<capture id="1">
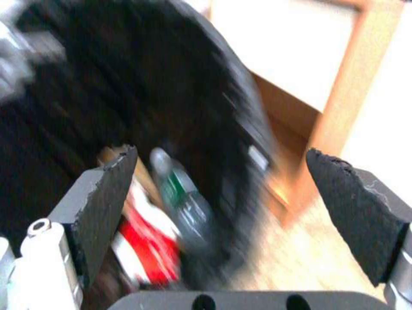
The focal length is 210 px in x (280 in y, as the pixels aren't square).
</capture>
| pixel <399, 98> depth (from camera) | 573 millimeters |
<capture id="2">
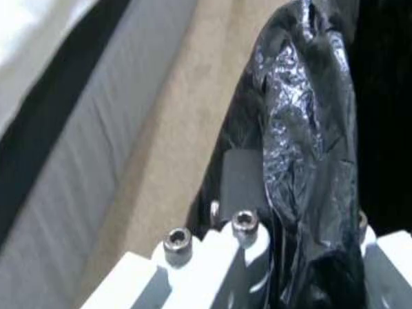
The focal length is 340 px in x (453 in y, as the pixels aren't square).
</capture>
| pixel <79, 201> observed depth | 552 millimeters |
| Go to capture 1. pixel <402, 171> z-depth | 611 millimeters |
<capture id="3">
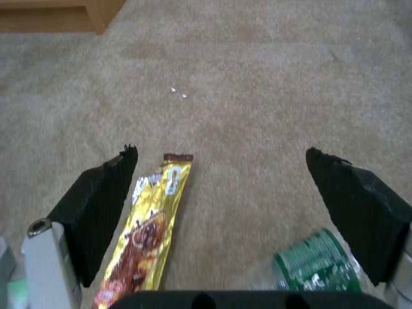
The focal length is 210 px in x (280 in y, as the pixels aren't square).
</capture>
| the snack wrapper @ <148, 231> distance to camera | 258 millimeters |
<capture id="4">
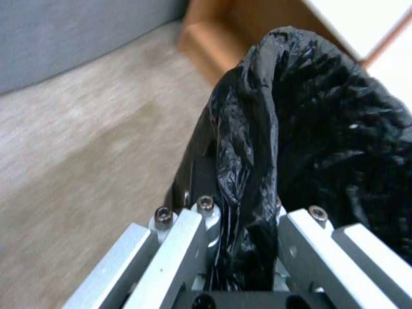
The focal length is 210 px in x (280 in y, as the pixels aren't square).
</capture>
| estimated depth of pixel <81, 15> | 355 millimeters |
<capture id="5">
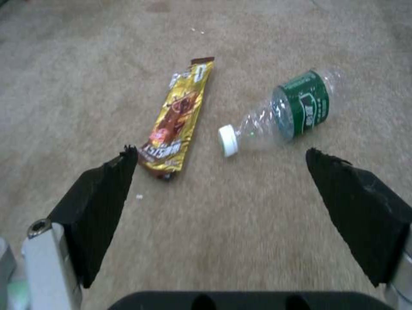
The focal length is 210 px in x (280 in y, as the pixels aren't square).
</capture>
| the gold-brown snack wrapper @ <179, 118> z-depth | 350 millimeters |
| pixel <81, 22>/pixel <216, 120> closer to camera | pixel <216, 120> |
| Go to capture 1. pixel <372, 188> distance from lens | 84 millimeters |
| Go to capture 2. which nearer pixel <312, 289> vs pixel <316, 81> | pixel <312, 289> |
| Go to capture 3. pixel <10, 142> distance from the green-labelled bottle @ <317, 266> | 507 millimeters |
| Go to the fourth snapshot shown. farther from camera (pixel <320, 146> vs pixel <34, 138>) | pixel <34, 138> |
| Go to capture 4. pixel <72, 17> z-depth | 345 millimeters |
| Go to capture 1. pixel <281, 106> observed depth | 801 millimeters |
